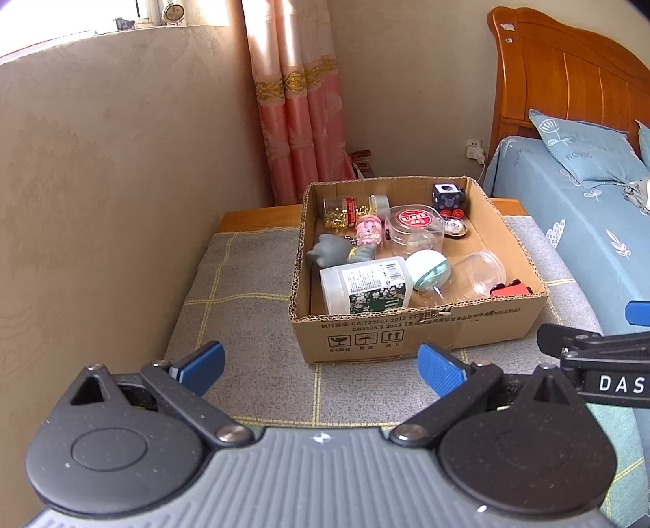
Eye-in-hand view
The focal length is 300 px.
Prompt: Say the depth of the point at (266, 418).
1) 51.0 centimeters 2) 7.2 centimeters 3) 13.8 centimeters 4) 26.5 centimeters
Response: 4)

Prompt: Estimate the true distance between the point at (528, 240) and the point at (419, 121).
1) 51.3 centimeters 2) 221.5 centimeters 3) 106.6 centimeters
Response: 3)

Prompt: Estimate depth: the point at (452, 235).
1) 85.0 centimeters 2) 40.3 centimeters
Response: 2)

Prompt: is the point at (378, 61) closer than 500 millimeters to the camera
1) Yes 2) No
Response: 2)

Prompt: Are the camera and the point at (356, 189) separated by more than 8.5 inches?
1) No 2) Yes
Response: 2)

